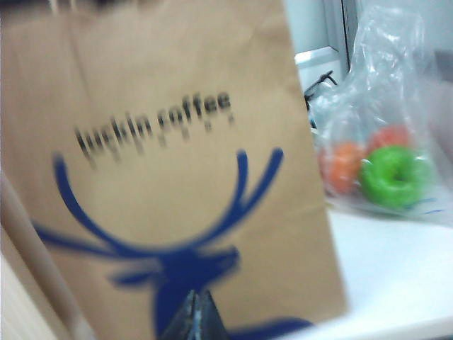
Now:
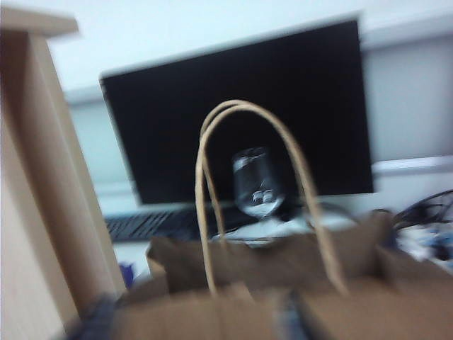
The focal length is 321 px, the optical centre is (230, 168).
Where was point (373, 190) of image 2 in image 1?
hidden
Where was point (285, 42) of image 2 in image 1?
out of view
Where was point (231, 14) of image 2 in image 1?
out of view
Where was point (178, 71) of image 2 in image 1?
out of view
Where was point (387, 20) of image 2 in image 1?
out of view
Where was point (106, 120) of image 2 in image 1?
out of view
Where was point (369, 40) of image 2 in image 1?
out of view
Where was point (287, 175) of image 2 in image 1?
hidden
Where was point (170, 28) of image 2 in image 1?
out of view
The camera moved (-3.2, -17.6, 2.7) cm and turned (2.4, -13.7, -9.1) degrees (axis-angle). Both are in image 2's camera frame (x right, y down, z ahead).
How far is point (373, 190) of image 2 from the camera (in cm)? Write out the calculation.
In image 1: hidden, so can't triangulate
Depth by eye ≈ 60.5 cm
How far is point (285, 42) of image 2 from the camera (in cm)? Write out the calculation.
In image 1: out of view, so can't triangulate
Depth by eye ≈ 55.2 cm
